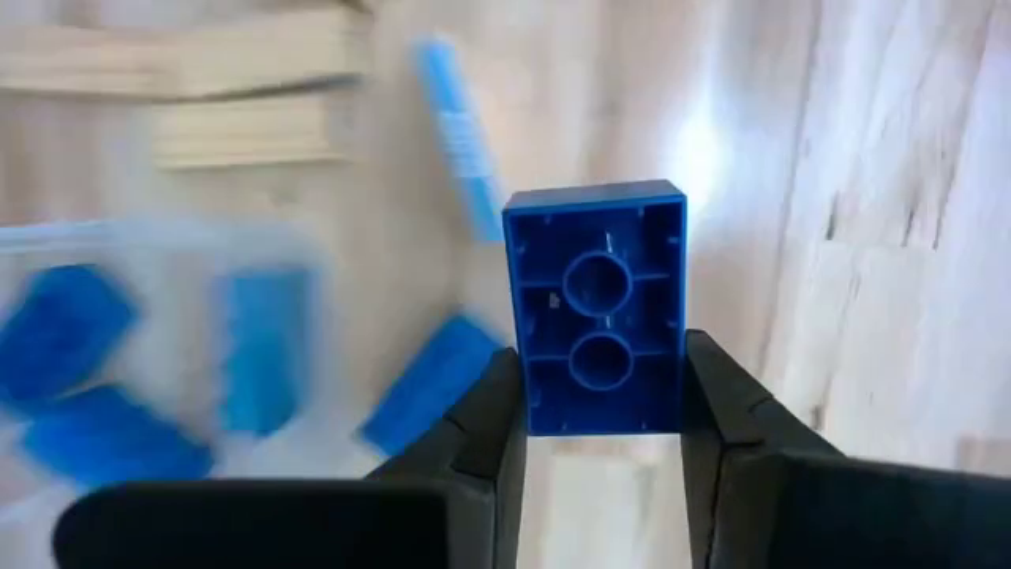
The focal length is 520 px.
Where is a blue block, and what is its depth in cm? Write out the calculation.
Position in the image: (594, 236)
Opposite edges: (513, 310), (683, 306)
Size in the image = √((683 − 513)² + (310 − 306)²) = 170 px
Physical size ≈ 2.9 cm
Depth = focal length × physical size / size in the image = 520 × 2.9 / 170 = 8.9 cm
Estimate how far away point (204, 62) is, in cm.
19.2
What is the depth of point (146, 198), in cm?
22.0
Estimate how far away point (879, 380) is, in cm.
19.3
